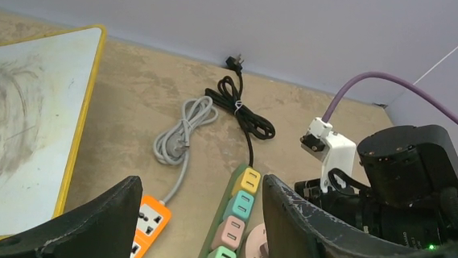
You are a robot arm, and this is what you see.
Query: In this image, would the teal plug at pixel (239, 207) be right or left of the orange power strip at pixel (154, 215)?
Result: right
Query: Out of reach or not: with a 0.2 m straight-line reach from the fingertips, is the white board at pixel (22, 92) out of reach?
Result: yes
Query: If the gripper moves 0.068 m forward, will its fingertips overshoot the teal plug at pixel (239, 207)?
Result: no
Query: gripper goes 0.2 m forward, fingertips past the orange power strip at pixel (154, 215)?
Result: yes
